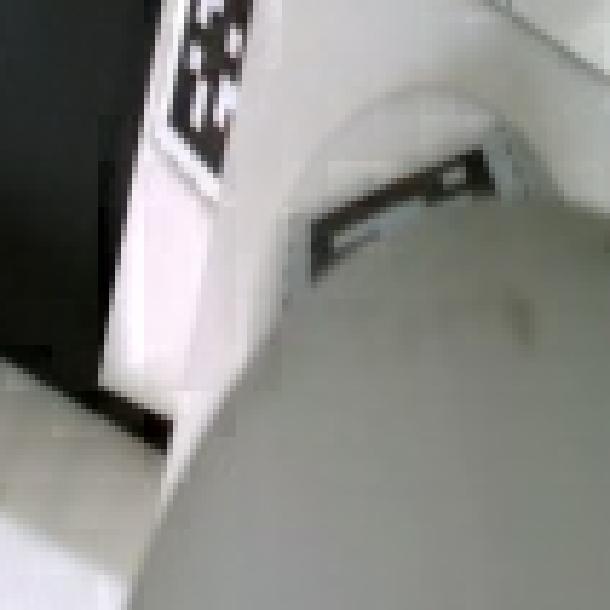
Find which of pixel (359,164) and pixel (77,538) lies farther from the camera.
(1) pixel (359,164)
(2) pixel (77,538)
(2) pixel (77,538)

Could you tell me how far apart pixel (359,8) and pixel (31,348) really are?
(1) 47 millimeters
(2) 214 millimeters
(3) 101 millimeters
(3) 101 millimeters

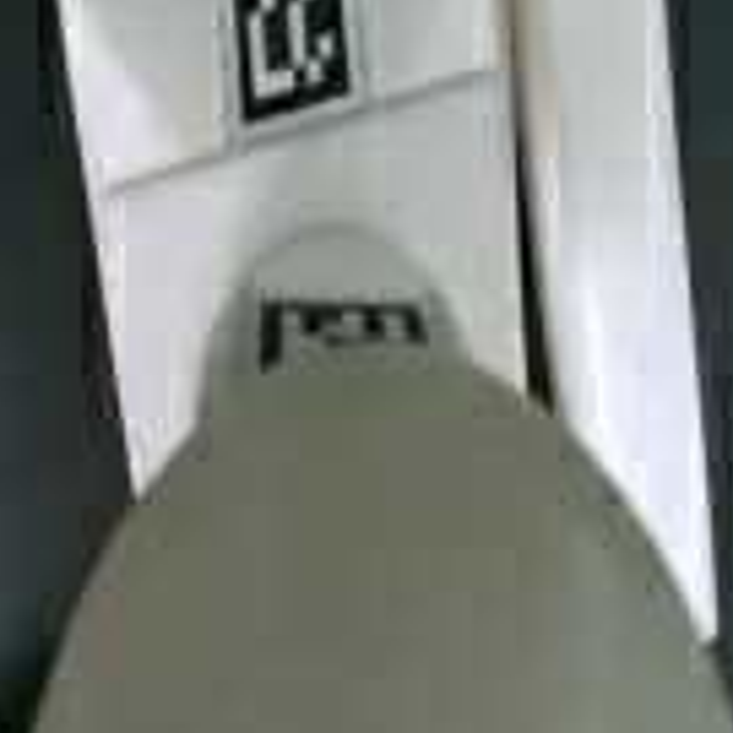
Find which of pixel (507,230) and pixel (681,176) lies farther from the camera.
(1) pixel (507,230)
(2) pixel (681,176)
(2) pixel (681,176)

Could you tell me how far apart pixel (681,176) and pixel (8,339) really are?
(1) 86 millimeters
(2) 267 millimeters
(3) 152 millimeters
(3) 152 millimeters

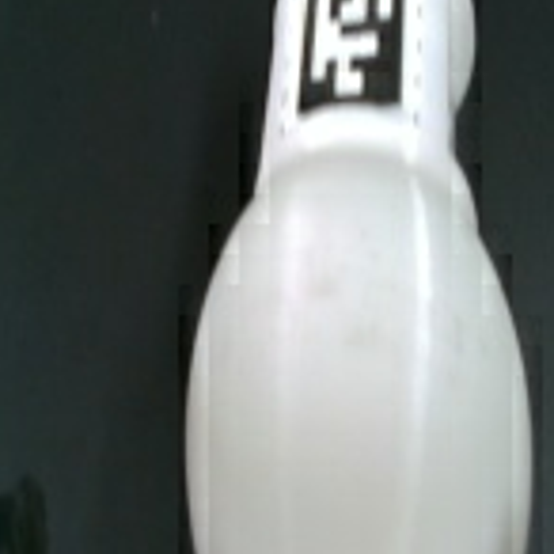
Find which of pixel (430,502) and pixel (13,77) lies farther from the camera.
(1) pixel (430,502)
(2) pixel (13,77)
(2) pixel (13,77)

Could you tell me how far apart pixel (552,165) and pixel (149,1) really are?
(1) 51 millimeters
(2) 110 millimeters
(2) 110 millimeters

